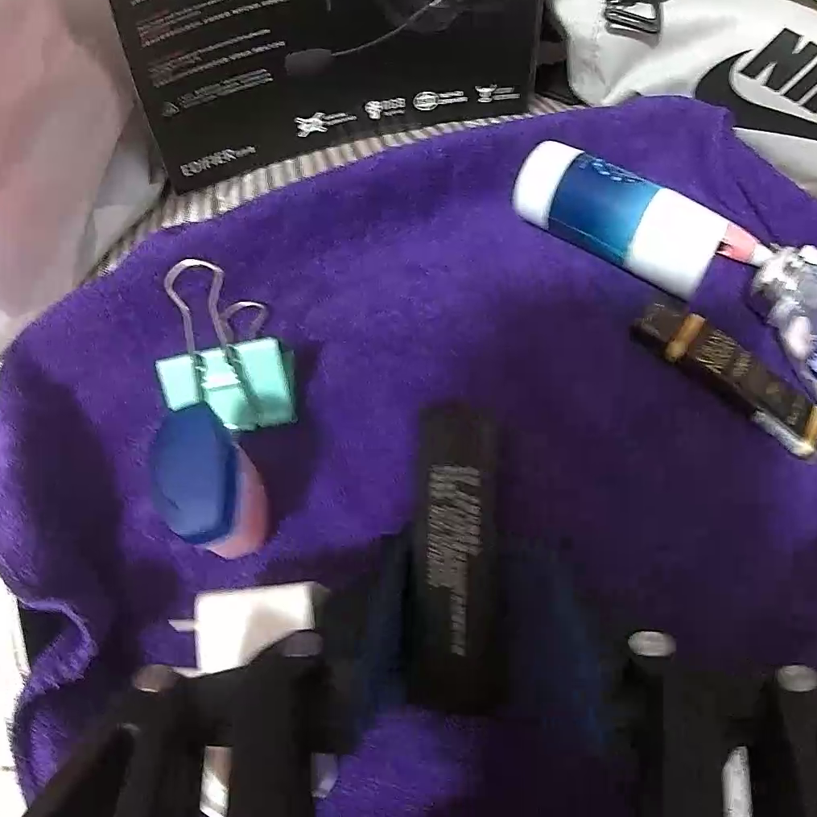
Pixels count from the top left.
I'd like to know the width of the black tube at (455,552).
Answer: 2 centimetres
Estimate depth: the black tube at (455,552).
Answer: 12 centimetres
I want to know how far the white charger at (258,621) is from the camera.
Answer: 9 centimetres
